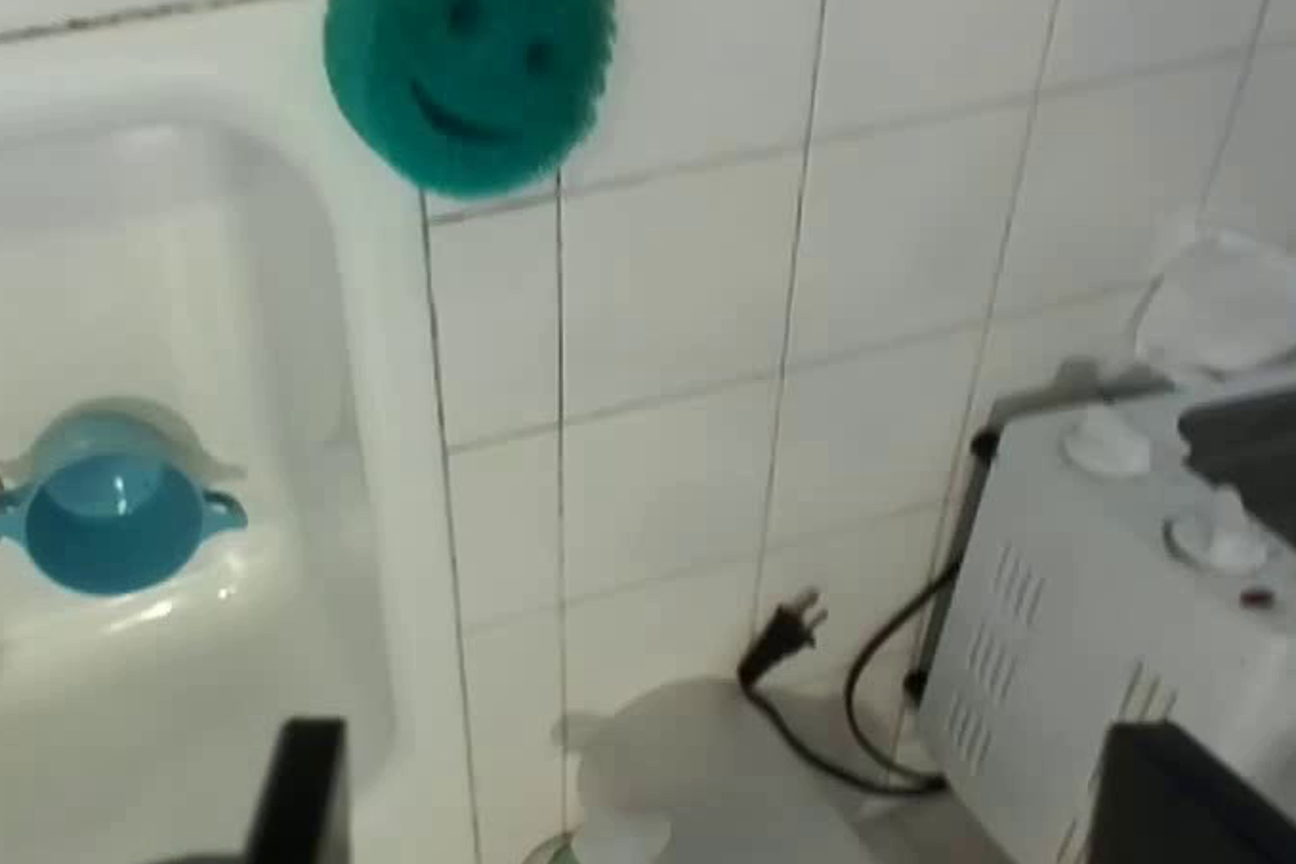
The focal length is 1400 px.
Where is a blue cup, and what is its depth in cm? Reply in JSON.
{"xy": [109, 519], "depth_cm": 77.8}
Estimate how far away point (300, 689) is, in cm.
84.8
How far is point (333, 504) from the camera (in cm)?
72.4
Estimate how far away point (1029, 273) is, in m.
0.680
